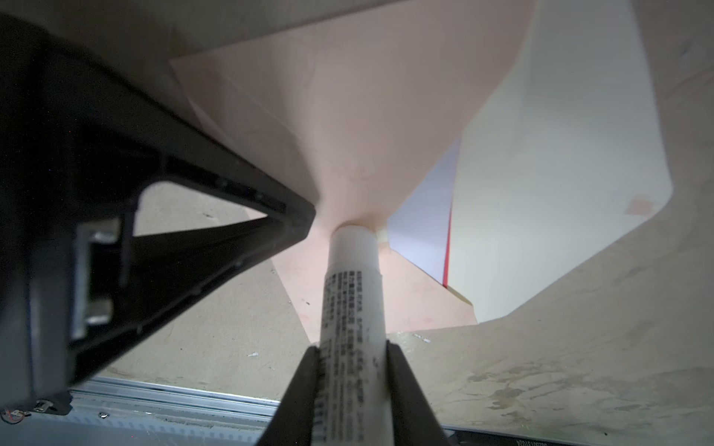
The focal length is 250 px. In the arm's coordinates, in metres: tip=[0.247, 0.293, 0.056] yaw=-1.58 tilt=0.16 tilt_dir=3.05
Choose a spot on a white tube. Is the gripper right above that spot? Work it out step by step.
White tube: pixel (353, 278)
Going straight down, the gripper lands at: (351, 268)
Gap right in the image ≈ 0.001 m
Gap up in the image ≈ 0.026 m, after correcting for the viewing angle (in raw pixels, the point is below the landing spot)
Image right, in the arm's axes = (cos(yaw), sin(yaw)) = (cos(-1.58), sin(-1.58)) = (-0.009, -1.000)
Image up, in the arm's axes = (-sin(yaw), cos(yaw)) = (1.000, -0.009)
Move = gap right · image right + gap up · image up = 0.001 · (-0.009, -1.000) + 0.026 · (1.000, -0.009) = (0.026, -0.001) m
Goal = tip + move = (0.247, 0.293) + (0.026, -0.001) = (0.273, 0.292) m
Length of the move = √(0.026² + (-0.001)²) = 0.026 m
Lined up (within 0.02 m)? 0.026 ≥ 0.02, so no
